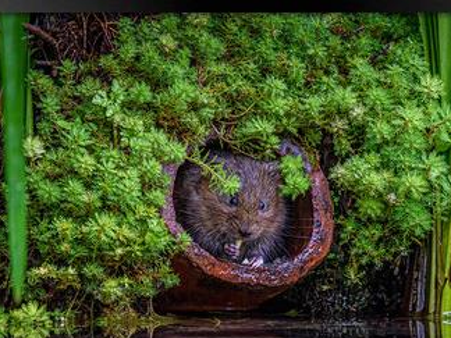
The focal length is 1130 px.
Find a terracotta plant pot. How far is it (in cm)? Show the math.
Pixel: (245, 278)
Endpoints: (155, 299), (333, 221)
Apparent span = sqrt((333 - 155)**2 + (299 - 221)**2) = 194 px
True span ~ 15.1 cm
Distance from the camera = focal length * true span / apparent span = 1130 * 15.1 / 194 = 88.0 cm
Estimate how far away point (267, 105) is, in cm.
86.5
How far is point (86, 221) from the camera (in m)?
0.84
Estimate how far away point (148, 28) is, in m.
0.85
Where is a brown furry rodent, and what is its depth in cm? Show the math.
Pixel: (235, 213)
Endpoints: (180, 167), (286, 251)
Apparent span = sqrt((286 - 180)**2 + (251 - 167)**2) = 135 px
True span ~ 10.5 cm
Distance from the camera = focal length * true span / apparent span = 1130 * 10.5 / 135 = 87.9 cm
